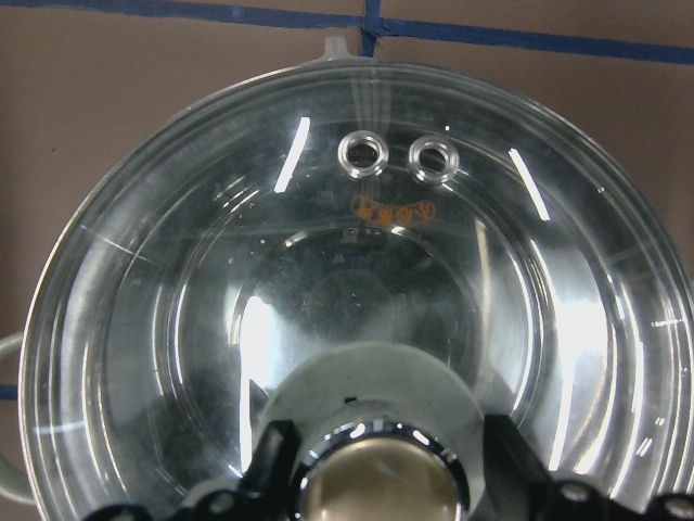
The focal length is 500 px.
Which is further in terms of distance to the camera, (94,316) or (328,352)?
(94,316)

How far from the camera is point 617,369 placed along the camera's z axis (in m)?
0.195

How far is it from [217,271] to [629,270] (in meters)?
0.165

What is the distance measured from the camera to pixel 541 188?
0.187 metres

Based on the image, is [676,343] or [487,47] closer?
[676,343]

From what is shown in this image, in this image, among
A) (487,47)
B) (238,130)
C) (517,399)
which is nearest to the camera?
(238,130)

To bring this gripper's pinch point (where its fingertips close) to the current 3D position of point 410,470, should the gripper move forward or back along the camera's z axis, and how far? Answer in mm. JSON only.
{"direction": "back", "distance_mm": 38}

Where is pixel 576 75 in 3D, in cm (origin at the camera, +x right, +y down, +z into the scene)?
(13.5, -11.0, 29.9)

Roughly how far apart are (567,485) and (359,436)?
0.047m

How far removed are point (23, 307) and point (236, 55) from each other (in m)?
0.200

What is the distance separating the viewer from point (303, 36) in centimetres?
29.4

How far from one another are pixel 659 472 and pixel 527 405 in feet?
0.199

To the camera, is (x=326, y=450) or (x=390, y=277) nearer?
(x=326, y=450)

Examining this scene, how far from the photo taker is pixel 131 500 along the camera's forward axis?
7.49 inches

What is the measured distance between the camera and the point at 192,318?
0.730 feet

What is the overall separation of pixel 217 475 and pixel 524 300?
160 mm

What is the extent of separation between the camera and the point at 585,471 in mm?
204

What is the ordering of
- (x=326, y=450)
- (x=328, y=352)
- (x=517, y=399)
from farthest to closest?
(x=517, y=399)
(x=328, y=352)
(x=326, y=450)

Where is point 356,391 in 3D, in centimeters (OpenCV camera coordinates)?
(0.2, 3.7, 14.1)

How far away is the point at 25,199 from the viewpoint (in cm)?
30.0

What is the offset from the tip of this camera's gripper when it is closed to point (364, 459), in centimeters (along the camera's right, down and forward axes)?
(-0.8, -1.0, -3.8)

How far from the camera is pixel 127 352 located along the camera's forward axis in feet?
0.641

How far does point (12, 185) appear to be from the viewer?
0.982ft

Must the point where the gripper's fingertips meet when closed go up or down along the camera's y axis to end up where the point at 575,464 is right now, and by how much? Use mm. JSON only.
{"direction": "down", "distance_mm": 27}

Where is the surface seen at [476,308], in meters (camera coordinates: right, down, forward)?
(0.062, 0.023, 0.244)

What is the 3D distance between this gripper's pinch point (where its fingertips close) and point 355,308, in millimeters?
92

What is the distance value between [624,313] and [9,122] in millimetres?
337
